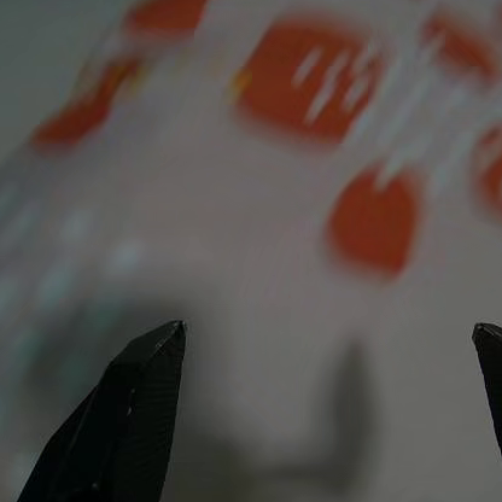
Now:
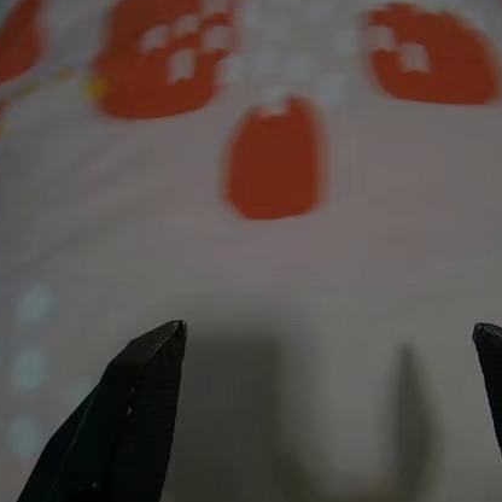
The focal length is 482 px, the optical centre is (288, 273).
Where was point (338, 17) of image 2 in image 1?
[461, 118]
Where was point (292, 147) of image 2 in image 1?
[392, 217]
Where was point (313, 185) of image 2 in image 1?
[399, 257]
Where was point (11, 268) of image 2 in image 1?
[112, 218]
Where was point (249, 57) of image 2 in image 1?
[378, 120]
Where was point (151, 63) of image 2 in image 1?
[293, 88]
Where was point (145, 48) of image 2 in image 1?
[292, 73]
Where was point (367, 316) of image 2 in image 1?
[408, 390]
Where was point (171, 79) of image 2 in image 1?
[307, 110]
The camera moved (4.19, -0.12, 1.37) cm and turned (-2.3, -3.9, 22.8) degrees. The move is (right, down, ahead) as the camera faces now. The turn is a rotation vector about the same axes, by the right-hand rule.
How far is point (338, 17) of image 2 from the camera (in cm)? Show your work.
In image 1: (461, 118)
Lens distortion: small
With the camera's turn undone = (461, 118) rotated by (2.3, 3.9, -22.8) degrees = (420, 29)
Parallax in x = 420 - 338 = 82 px
Pixels from centre = 420 - 288 = 132 px
Depth = (focal length × move right - pixels from centre × move ahead) / parallax = (482 × 4.19 - 132 × 1.37) / 82 = (2019.58 - 180.84) / 82 = 1838.74 / 82 = 22.4 cm
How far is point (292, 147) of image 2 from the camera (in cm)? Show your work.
In image 1: (392, 217)
Lens distortion: small
With the camera's turn undone = (392, 217) rotated by (2.3, 3.9, -22.8) degrees = (392, 153)
Parallax in x = 392 - 292 = 100 px
Pixels from centre = 392 - 288 = 104 px
Depth = (focal length × move right - pixels from centre × move ahead) / parallax = (482 × 4.19 - 104 × 1.37) / 100 = (2019.58 - 142.48) / 100 = 1877.1 / 100 = 18.8 cm
